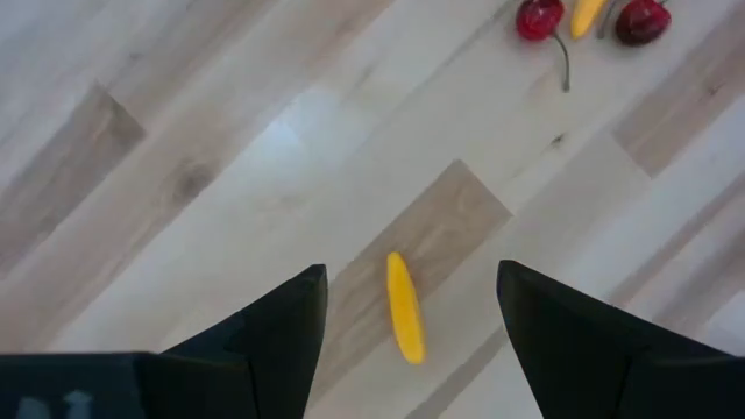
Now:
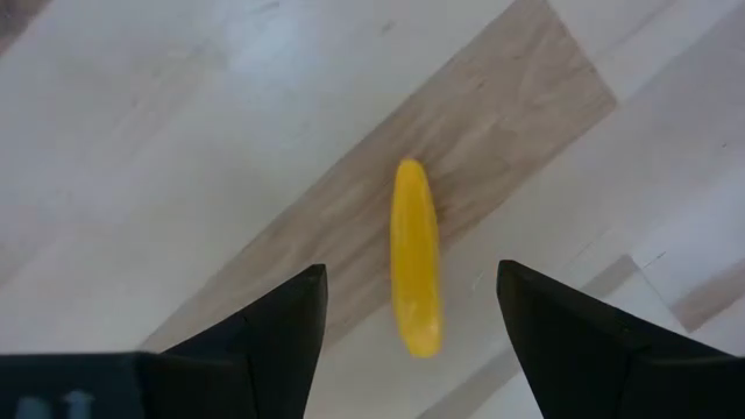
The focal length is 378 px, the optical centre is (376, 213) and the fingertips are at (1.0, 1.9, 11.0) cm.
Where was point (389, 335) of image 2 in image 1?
[392, 355]
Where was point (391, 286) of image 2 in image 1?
[392, 322]
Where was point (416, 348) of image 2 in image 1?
[411, 358]
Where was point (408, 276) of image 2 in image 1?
[398, 317]
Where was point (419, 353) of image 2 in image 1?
[413, 361]
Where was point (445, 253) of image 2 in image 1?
[422, 303]
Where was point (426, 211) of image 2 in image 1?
[407, 279]
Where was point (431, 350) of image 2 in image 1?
[420, 359]
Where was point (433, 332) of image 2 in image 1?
[420, 348]
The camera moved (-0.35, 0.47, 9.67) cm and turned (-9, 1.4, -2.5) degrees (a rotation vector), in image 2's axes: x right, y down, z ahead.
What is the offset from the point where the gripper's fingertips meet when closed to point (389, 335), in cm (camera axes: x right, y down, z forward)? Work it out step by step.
Same point in image 1: (392, 355)
Lens distortion: small
Without the rotation = (392, 355) rotated by (9, -1.4, 2.5) degrees = (378, 291)
Disparity in y = 291 - 335 = -44 px
Pixels from centre = 291 - 213 = 78 px
Depth = (focal length * move down - pixels from centre * move ahead) / disparity = (378 * 0.47 - 78 * 9.67) / (-44) = (177.66 - 754.26) / (-44) = -576.6 / (-44) = 13.1 cm
Right of the camera = (x - centre x) * depth / focal length = (389 - 376) * 13.1 / 378 = 0.5 cm
Down from the camera = (y - centre y) * depth / focal length = (335 - 213) * 13.1 / 378 = 4.2 cm
From the fingertips = (right, down, depth) - fingertips = (0.5, 4.2, 13.1) - (1.0, 1.9, 11.0) = (-0.5, 2.3, 2.1) cm
Between the fingers? no
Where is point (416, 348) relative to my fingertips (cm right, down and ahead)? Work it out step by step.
Same point in image 1: (411, 358)
Lens distortion: small
Without the rotation = (411, 358) rotated by (9, -1.4, 2.5) degrees = (396, 294)
Disparity in y = 294 - 348 = -54 px
Pixels from centre = 294 - 213 = 81 px
Depth = (focal length * move down - pixels from centre * move ahead) / disparity = (378 * 0.47 - 81 * 9.67) / (-54) = (177.66 - 783.27) / (-54) = -605.61 / (-54) = 11.2 cm
Right of the camera = (x - centre x) * depth / focal length = (416 - 376) * 11.2 / 378 = 1.2 cm
Down from the camera = (y - centre y) * depth / focal length = (348 - 213) * 11.2 / 378 = 4.0 cm
From the fingertips = (right, down, depth) - fingertips = (1.2, 4.0, 11.2) - (1.0, 1.9, 11.0) = (0.2, 2.1, 0.2) cm
Between the fingers? no
